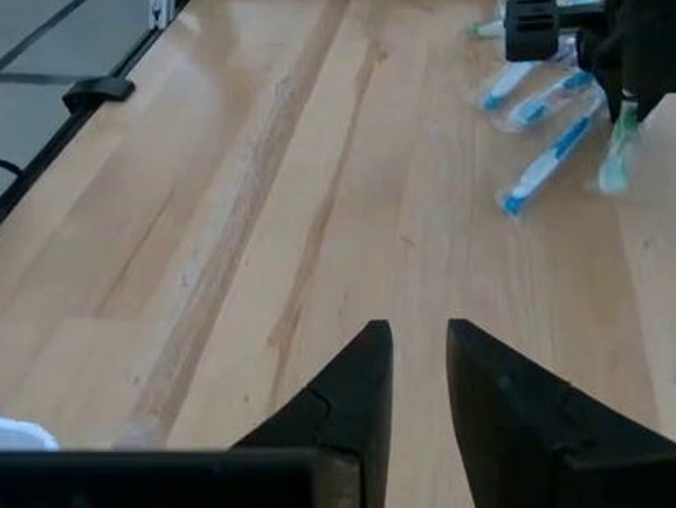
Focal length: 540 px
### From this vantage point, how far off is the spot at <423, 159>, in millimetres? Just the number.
387

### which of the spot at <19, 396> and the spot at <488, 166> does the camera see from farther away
spot at <488, 166>

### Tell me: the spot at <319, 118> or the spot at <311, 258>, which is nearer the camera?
spot at <311, 258>

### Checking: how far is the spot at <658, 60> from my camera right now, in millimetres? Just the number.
280

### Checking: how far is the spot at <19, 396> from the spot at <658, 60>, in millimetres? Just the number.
391

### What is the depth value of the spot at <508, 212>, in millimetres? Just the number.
344

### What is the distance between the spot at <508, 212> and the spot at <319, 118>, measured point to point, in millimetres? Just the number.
176

